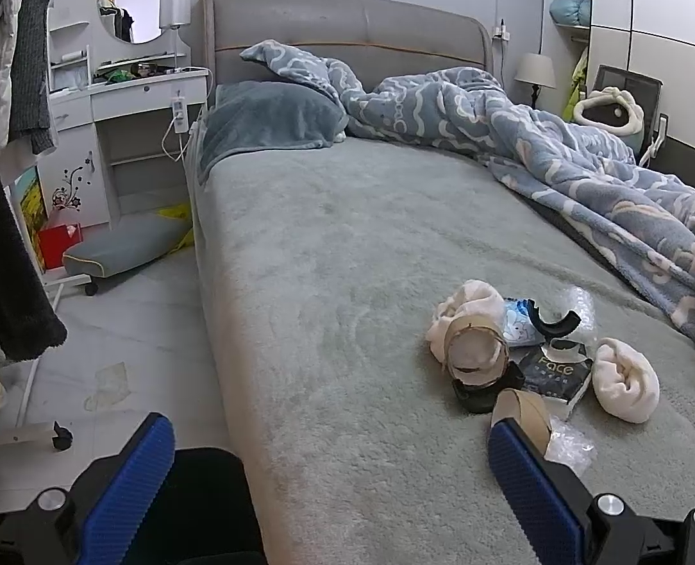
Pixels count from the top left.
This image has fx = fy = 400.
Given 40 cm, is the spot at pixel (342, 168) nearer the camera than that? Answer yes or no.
no
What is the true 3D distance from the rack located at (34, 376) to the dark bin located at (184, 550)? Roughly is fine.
69 cm
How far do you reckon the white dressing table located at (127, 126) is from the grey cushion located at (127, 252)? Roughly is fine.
70 cm
